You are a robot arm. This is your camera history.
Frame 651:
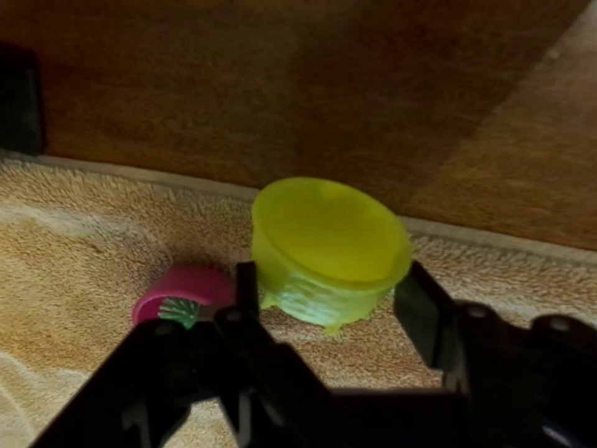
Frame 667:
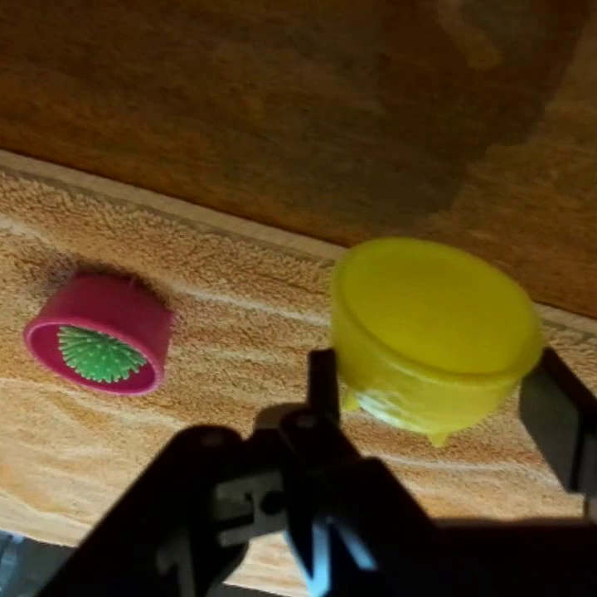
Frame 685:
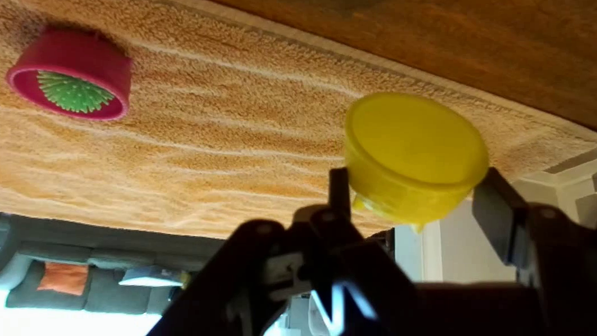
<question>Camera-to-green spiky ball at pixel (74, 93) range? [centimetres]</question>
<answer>23.9 centimetres</answer>
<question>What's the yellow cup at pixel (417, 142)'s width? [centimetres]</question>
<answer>5.2 centimetres</answer>
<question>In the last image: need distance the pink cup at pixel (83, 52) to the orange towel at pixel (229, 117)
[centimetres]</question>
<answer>11.0 centimetres</answer>
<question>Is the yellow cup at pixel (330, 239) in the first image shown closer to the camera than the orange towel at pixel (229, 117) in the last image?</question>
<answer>yep</answer>
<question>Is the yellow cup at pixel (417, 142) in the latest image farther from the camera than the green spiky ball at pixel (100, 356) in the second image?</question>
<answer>nope</answer>
